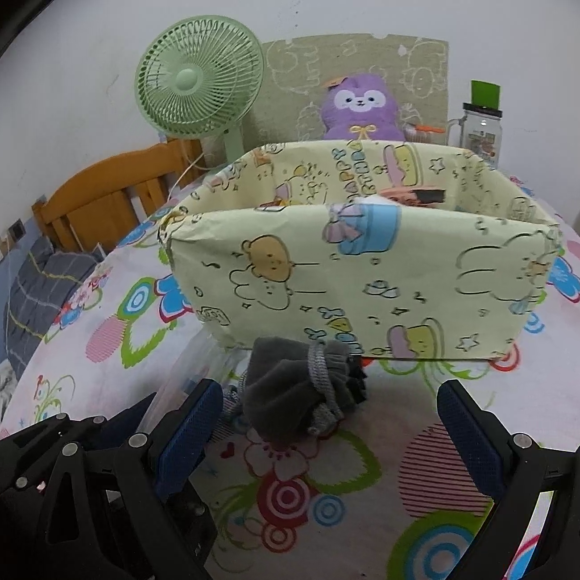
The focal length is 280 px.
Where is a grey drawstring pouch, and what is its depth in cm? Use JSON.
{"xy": [286, 396], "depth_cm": 11.9}
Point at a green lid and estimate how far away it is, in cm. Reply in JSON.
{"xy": [485, 94], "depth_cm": 29.1}
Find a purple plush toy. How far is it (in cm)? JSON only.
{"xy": [358, 106], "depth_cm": 37.5}
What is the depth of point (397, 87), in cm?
41.1
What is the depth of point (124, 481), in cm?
4.8
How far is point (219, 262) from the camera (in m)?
0.117
